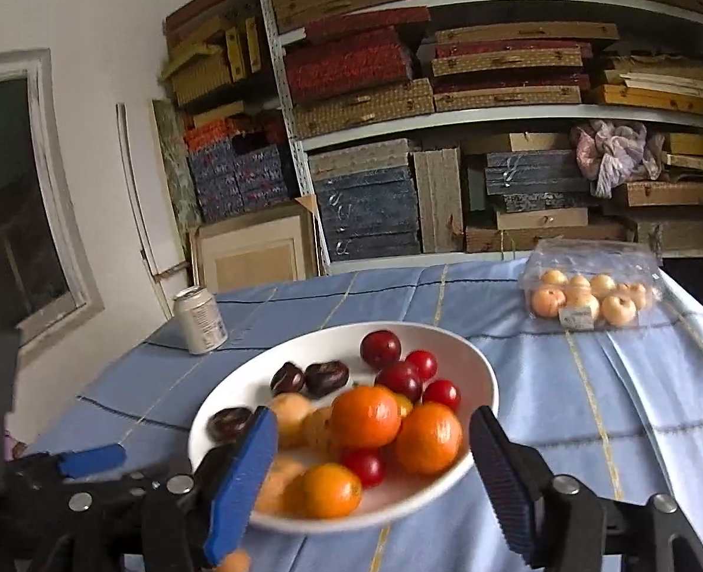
| nearest pick (the point at (132,94), the point at (635,185)) | the point at (635,185) |
| distance between the point at (637,253) and the point at (635,185) | 853 millimeters |
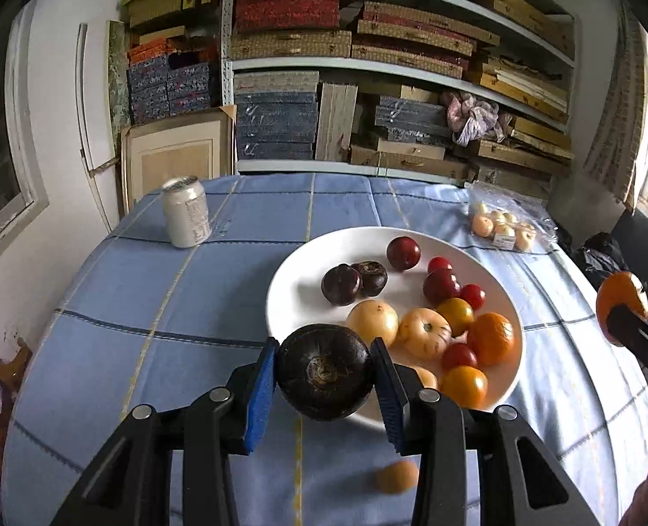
| nearest pick (the point at (266,393), the point at (235,268)) | the point at (266,393) |
| distance between the point at (334,90) and the point at (158,185) | 948 millimeters |
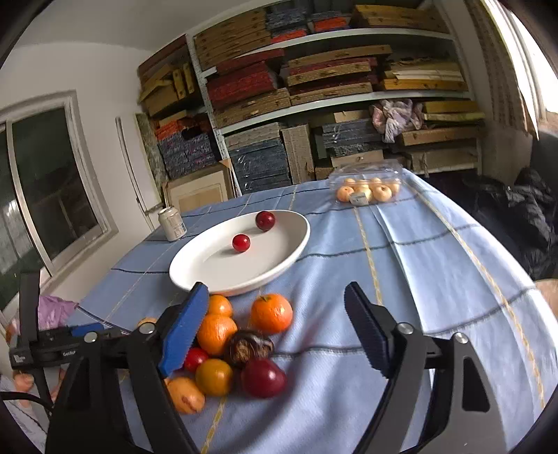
| distance between the point at (234,312) and the point at (241,130) | 1380 millimeters |
